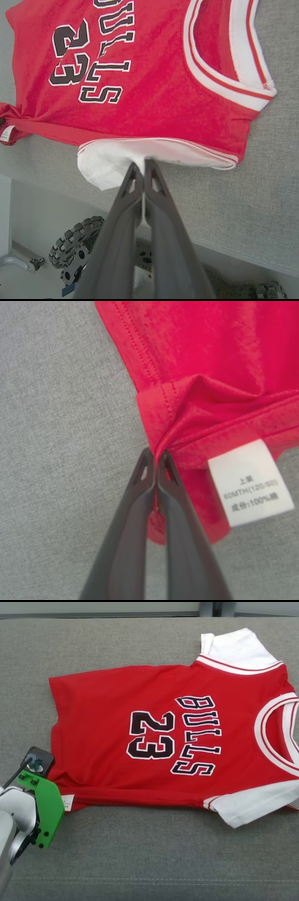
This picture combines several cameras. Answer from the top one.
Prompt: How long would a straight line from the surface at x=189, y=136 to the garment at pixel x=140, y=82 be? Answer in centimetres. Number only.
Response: 8.5

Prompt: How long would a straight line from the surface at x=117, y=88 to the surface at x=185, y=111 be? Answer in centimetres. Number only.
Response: 9.2

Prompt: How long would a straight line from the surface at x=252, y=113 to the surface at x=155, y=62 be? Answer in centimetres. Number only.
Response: 11.5

